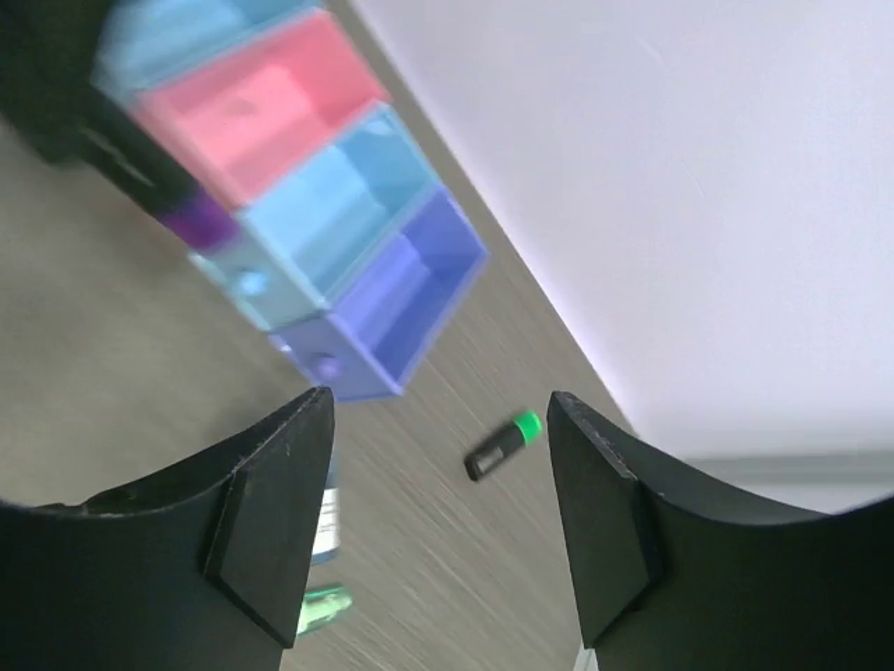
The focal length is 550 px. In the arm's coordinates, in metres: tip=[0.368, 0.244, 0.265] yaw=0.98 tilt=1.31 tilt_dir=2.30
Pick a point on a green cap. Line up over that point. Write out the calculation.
Green cap: at (528, 422)
Going straight down, the gripper lands at: (153, 464)
Offset right in the image ≈ 0.337 m
Offset up in the image ≈ 0.068 m
Image right, in the arm's axes = (cos(yaw), sin(yaw)) = (cos(0.98), sin(0.98)) = (0.557, 0.830)
Image up, in the arm's axes = (-sin(yaw), cos(yaw)) = (-0.830, 0.557)
Move = offset right × image right + offset up × image up = 0.337 × (0.557, 0.830) + 0.068 × (-0.830, 0.557) = (0.131, 0.318) m
Goal = tip + move = (0.368, 0.244) + (0.131, 0.318) = (0.499, 0.562) m
Distance to move = √(0.131² + 0.318²) = 0.344 m
Already lined up (within 0.02 m)? 0.344 ≥ 0.02, so no
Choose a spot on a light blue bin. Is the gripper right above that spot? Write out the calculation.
Light blue bin: at (312, 234)
Going straight down, the gripper lands at: (153, 464)
Offset right in the image ≈ 0.082 m
Offset up in the image ≈ 0.184 m
Image right, in the arm's axes = (cos(yaw), sin(yaw)) = (cos(0.98), sin(0.98)) = (0.557, 0.830)
Image up, in the arm's axes = (-sin(yaw), cos(yaw)) = (-0.830, 0.557)
Move = offset right × image right + offset up × image up = 0.082 × (0.557, 0.830) + 0.184 × (-0.830, 0.557) = (-0.107, 0.171) m
Goal = tip + move = (0.368, 0.244) + (-0.107, 0.171) = (0.261, 0.415) m
Distance to move = √((-0.107)² + 0.171²) = 0.202 m
Lined up (within 0.02 m)? 0.202 ≥ 0.02, so no
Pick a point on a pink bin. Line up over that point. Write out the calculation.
Pink bin: at (243, 119)
Going straight down, the gripper lands at: (153, 464)
Offset right in the image ≈ 0.014 m
Offset up in the image ≈ 0.252 m
Image right, in the arm's axes = (cos(yaw), sin(yaw)) = (cos(0.98), sin(0.98)) = (0.557, 0.830)
Image up, in the arm's axes = (-sin(yaw), cos(yaw)) = (-0.830, 0.557)
Move = offset right × image right + offset up × image up = 0.014 × (0.557, 0.830) + 0.252 × (-0.830, 0.557) = (-0.201, 0.152) m
Goal = tip + move = (0.368, 0.244) + (-0.201, 0.152) = (0.167, 0.396) m
Distance to move = √((-0.201)² + 0.152²) = 0.252 m
Already lined up (within 0.02 m)? 0.252 ≥ 0.02, so no
